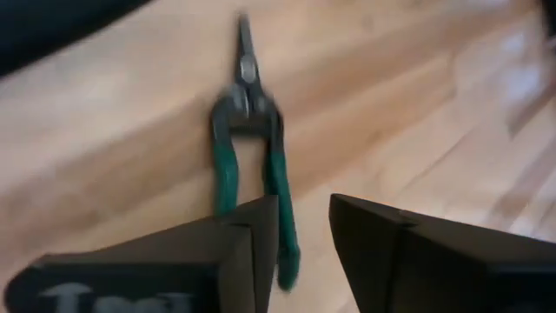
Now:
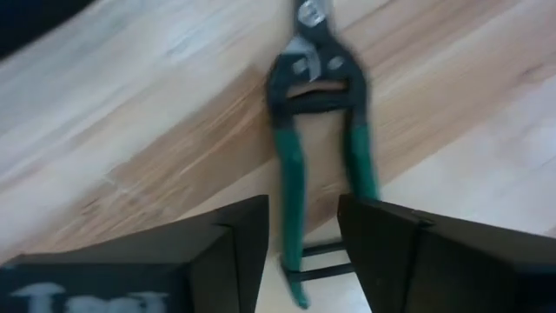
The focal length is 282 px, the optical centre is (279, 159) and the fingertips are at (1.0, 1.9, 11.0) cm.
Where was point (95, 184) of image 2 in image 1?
[33, 179]
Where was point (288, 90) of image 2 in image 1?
[228, 118]
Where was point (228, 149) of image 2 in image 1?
[170, 161]
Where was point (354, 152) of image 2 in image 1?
[273, 174]
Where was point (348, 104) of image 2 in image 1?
[268, 137]
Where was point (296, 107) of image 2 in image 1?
[233, 133]
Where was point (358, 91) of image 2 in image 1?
[275, 129]
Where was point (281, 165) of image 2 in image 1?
[216, 176]
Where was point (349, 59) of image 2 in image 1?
[270, 106]
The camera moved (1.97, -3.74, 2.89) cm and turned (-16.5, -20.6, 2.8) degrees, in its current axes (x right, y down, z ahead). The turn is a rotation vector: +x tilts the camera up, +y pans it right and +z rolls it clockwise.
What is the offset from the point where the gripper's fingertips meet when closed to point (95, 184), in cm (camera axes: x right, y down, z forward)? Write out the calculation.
Same point in image 1: (33, 179)
Lens distortion: small
Corrected for the turn = (33, 179) rotated by (16.5, 20.6, -2.8) degrees = (171, 108)
Disparity in x = 171 - 95 = 76 px
Pixels from centre = 171 - 279 = -108 px
Depth = (focal length * move right - pixels from centre * move ahead) / disparity = (282 * 1.97 - (-108) * 2.89) / 76 = (555.54 - (-312.12)) / 76 = 867.66 / 76 = 11.4 cm
Right of the camera = (x - centre x) * depth / focal length = (95 - 279) * 11.4 / 282 = -7.4 cm
Down from the camera = (y - centre y) * depth / focal length = (184 - 159) * 11.4 / 282 = 1.0 cm
Offset = (right, down, depth) - fingertips = (-7.4, 1.0, 11.4) - (1.0, 1.9, 11.0) = (-8.4, -0.9, 0.4) cm
Between the fingers? no
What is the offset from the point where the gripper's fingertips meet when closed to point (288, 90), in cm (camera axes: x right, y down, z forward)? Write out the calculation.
Same point in image 1: (228, 118)
Lens distortion: small
Corrected for the turn = (228, 118) rotated by (16.5, 20.6, -2.8) degrees = (327, 28)
Disparity in y = 28 - 90 = -62 px
Pixels from centre = 28 - 159 = -131 px
Depth = (focal length * move down - pixels from centre * move ahead) / disparity = (282 * (-3.74) - (-131) * 2.89) / (-62) = (-1054.68 - (-378.59)) / (-62) = -676.09 / (-62) = 10.9 cm
Right of the camera = (x - centre x) * depth / focal length = (288 - 279) * 10.9 / 282 = 0.3 cm
Down from the camera = (y - centre y) * depth / focal length = (90 - 159) * 10.9 / 282 = -2.7 cm
Offset = (right, down, depth) - fingertips = (0.3, -2.7, 10.9) - (1.0, 1.9, 11.0) = (-0.7, -4.6, -0.1) cm
Between the fingers? no
